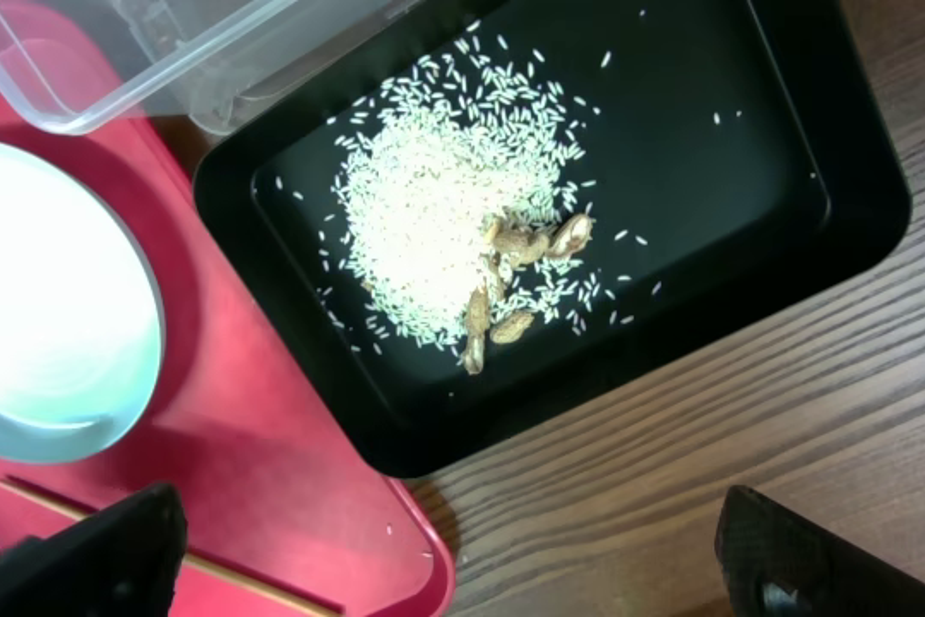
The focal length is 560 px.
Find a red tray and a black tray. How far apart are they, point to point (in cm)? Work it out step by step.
Red tray: pixel (305, 521), depth: about 34.8 cm
Black tray: pixel (761, 196), depth: about 26.5 cm
Difference in the image plane: about 30.5 cm
Depth difference = 34.8 - 26.5 = 8.3 cm
Total distance = sqrt(difference in the image plane^2 + depth difference^2) = sqrt(30.5^2 + 8.3^2) = 31.6 cm
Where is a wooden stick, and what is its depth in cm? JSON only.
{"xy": [206, 566], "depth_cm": 36.2}
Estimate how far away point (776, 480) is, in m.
0.310
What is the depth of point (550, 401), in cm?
28.5
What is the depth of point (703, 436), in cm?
30.6
